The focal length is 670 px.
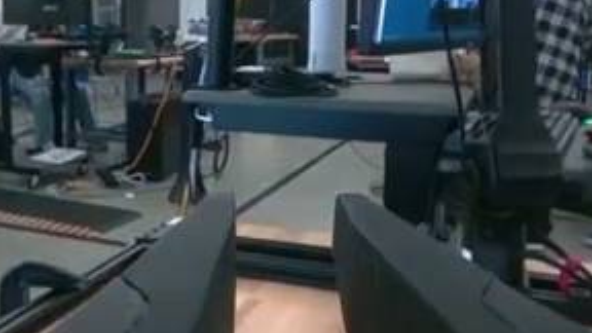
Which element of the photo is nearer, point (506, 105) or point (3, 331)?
point (3, 331)

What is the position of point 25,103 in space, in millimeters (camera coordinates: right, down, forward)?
(-1847, -423, 4358)

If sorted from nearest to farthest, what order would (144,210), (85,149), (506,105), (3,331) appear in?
(3,331) → (506,105) → (144,210) → (85,149)

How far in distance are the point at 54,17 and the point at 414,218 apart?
372.3cm

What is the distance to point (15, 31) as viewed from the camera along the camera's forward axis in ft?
13.57

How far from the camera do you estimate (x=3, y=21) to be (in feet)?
12.87

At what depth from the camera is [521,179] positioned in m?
0.61

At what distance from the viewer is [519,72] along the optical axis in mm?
618

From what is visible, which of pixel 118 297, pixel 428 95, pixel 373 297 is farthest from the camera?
pixel 428 95

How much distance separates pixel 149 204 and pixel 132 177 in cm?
49.4

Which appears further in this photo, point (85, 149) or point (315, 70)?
point (85, 149)

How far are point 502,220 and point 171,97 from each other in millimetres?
3540

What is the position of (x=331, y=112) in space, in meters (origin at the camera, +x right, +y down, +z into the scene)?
(0.052, -0.085, 1.034)

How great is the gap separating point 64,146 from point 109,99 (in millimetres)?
500

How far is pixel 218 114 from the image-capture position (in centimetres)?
109.9

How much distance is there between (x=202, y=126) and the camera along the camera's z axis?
4.015 ft

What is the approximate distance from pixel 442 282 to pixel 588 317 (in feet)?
1.99

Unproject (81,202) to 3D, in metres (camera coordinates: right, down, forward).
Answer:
(-1.260, 0.210, 3.817)

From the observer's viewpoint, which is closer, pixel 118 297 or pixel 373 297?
pixel 118 297

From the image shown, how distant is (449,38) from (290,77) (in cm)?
27.8

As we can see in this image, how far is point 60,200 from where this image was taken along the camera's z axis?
3846mm

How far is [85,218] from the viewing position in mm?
3539

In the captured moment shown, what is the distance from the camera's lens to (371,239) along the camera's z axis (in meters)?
0.09
